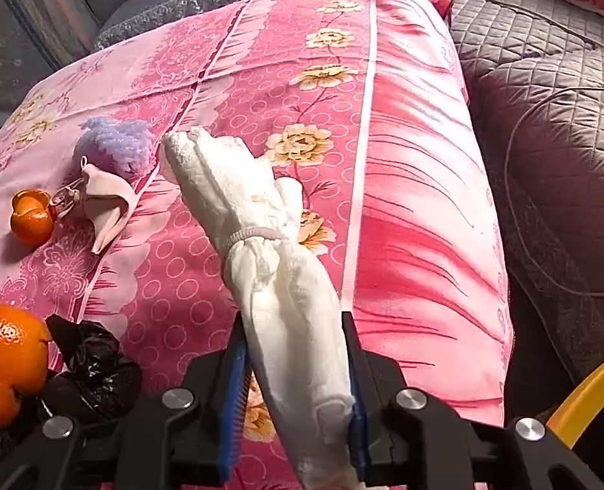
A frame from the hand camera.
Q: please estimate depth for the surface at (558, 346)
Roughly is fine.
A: 49 centimeters.
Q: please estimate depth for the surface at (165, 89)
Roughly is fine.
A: 42 centimeters.
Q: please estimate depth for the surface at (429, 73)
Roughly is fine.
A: 35 centimeters.
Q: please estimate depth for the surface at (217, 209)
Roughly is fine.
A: 14 centimeters.
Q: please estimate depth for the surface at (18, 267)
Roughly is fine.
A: 31 centimeters.
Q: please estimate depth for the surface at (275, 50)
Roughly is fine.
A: 38 centimeters.
